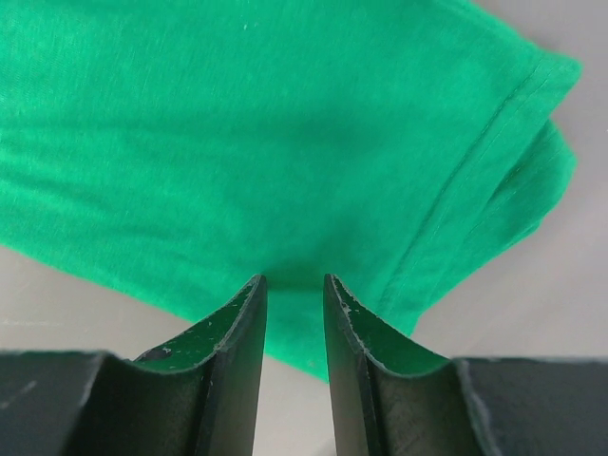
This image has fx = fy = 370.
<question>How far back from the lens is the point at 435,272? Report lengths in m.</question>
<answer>Approximately 0.175 metres</answer>
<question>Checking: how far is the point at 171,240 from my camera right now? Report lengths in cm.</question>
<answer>Approximately 15.4 centimetres</answer>
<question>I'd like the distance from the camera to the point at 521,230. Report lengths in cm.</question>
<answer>Approximately 16.7 centimetres</answer>
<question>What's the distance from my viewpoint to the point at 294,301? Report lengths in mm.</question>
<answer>Approximately 173 millimetres</answer>
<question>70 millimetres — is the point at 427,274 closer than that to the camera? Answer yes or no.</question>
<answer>No</answer>
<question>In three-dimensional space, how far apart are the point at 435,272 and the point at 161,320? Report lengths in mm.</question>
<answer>Approximately 128 millimetres</answer>
